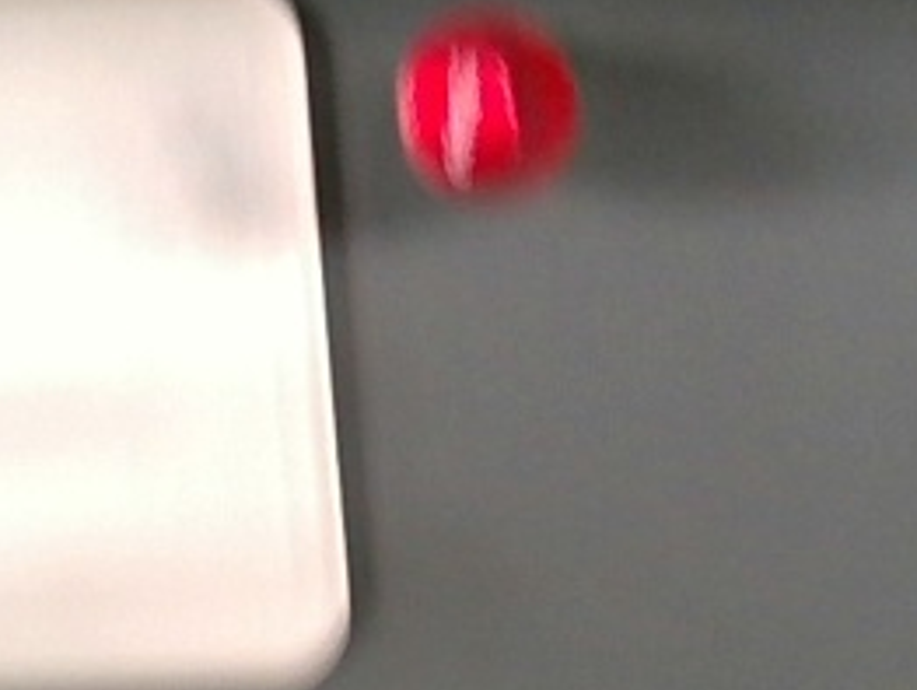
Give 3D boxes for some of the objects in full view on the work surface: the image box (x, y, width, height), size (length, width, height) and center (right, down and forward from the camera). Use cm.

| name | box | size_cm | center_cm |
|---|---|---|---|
| red ball | [396, 11, 185, 185] | [4.2, 4.2, 17.8] | [1.2, -7.2, 39.5] |

